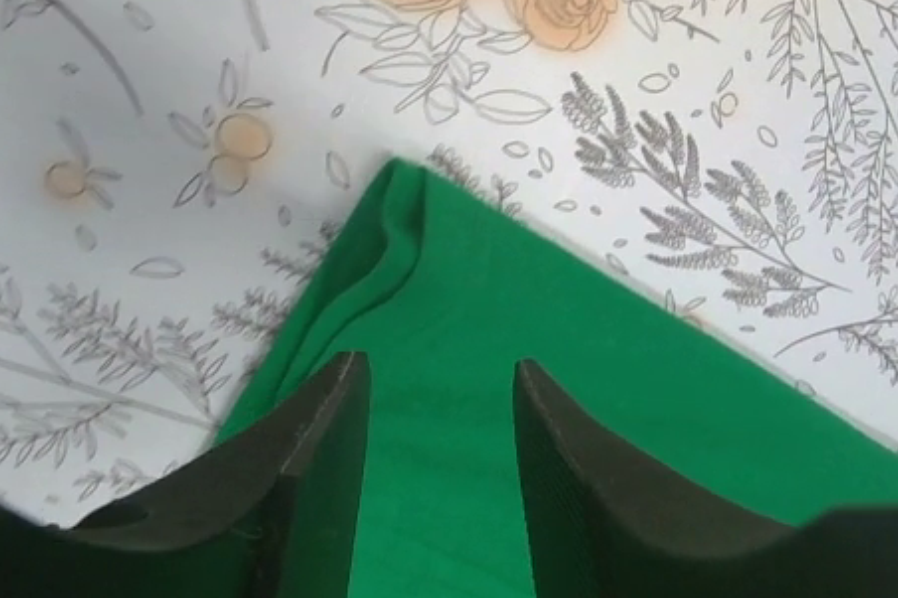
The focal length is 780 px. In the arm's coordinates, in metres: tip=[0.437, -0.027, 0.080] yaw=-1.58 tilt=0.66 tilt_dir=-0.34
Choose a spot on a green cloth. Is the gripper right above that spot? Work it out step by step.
Green cloth: at (432, 283)
Spot straight below the gripper: (384, 298)
Gap right in the image ≈ 0.012 m
Gap up in the image ≈ 0.004 m
Image right, in the arm's axes = (cos(yaw), sin(yaw)) = (cos(-1.58), sin(-1.58)) = (-0.009, -1.000)
Image up, in the arm's axes = (-sin(yaw), cos(yaw)) = (1.000, -0.009)
Move = gap right · image right + gap up · image up = 0.012 · (-0.009, -1.000) + 0.004 · (1.000, -0.009) = (0.004, -0.012) m
Goal = tip + move = (0.437, -0.027) + (0.004, -0.012) = (0.441, -0.039) m
Length of the move = √(0.004² + (-0.012)²) = 0.013 m
Lined up (within 0.02 m)? 0.013 < 0.02, so yes
